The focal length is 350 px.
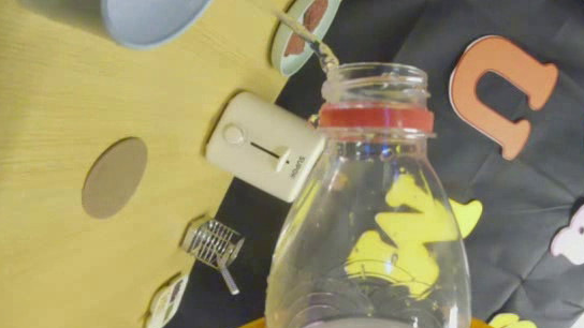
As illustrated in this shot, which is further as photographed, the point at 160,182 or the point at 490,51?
the point at 490,51

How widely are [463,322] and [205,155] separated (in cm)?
49.0

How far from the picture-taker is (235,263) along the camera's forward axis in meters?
0.930

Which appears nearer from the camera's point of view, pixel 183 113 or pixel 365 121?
pixel 365 121

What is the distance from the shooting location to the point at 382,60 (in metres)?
0.796

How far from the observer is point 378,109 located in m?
0.088

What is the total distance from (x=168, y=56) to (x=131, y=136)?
9.8cm

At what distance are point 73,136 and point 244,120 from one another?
0.283 meters

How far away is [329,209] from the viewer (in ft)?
0.296

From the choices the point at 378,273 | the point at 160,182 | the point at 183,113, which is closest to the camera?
the point at 378,273

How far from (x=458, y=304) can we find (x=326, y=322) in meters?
0.036

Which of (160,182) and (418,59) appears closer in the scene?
(160,182)

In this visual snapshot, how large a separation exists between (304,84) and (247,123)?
0.346m

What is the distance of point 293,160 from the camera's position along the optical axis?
49.1cm

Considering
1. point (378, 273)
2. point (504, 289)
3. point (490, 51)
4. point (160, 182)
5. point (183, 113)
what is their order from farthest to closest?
point (504, 289) > point (490, 51) > point (160, 182) > point (183, 113) > point (378, 273)

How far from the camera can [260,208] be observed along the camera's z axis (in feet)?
2.902

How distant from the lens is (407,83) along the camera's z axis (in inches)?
3.57

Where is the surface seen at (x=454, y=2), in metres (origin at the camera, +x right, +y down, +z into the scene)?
(0.393, -0.490, 0.750)

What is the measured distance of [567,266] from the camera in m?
0.872

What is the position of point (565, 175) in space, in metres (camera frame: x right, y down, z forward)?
(0.803, 0.032, 0.818)

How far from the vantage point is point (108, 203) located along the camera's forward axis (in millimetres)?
354

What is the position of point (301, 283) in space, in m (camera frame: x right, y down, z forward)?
(0.001, 0.036, 0.087)

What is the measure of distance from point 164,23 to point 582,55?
1098 mm
